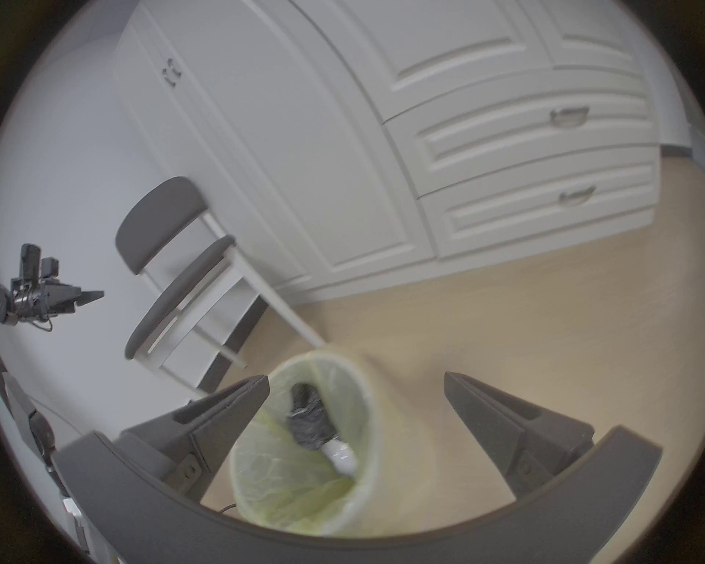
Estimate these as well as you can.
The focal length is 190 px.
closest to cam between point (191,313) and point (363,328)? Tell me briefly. I'd say point (191,313).
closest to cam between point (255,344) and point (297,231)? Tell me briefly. I'd say point (297,231).
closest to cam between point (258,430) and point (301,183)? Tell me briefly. I'd say point (258,430).
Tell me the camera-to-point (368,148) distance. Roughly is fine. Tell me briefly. Somewhere near 36 cm.
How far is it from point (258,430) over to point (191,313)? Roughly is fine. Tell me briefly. approx 28 cm
